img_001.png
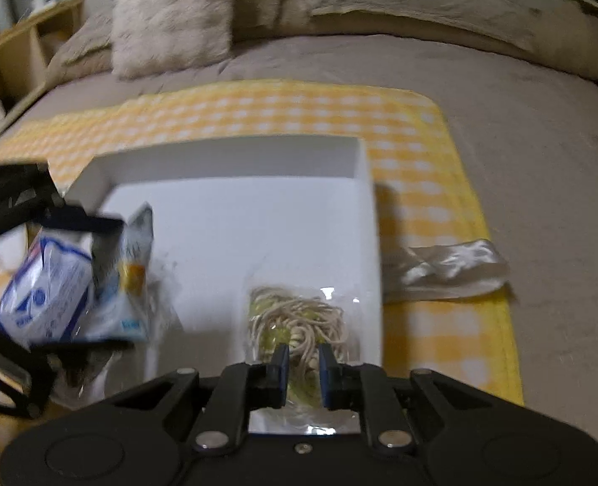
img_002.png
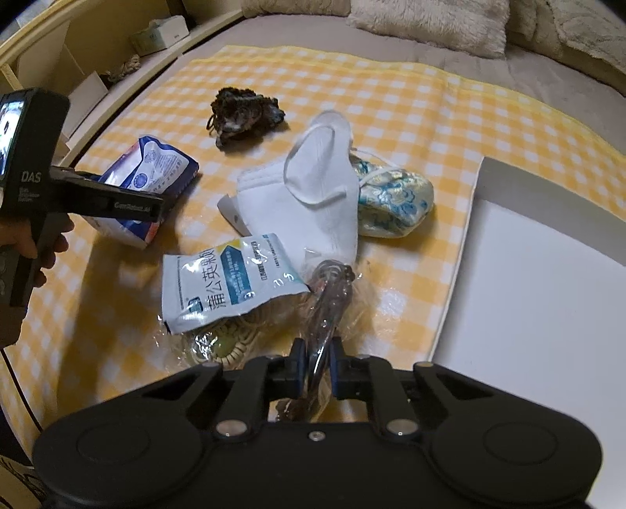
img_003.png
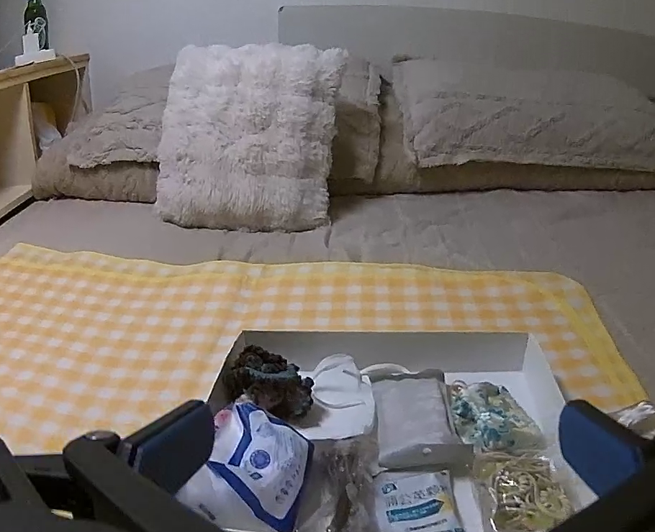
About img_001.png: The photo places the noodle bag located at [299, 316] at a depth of seventeen centimetres.
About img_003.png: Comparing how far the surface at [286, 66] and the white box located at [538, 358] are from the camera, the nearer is the white box located at [538, 358].
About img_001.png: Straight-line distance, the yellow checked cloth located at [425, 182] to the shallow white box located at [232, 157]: twenty centimetres.
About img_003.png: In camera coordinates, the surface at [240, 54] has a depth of ninety-nine centimetres.
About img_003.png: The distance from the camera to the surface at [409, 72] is one hundred twenty-five centimetres.
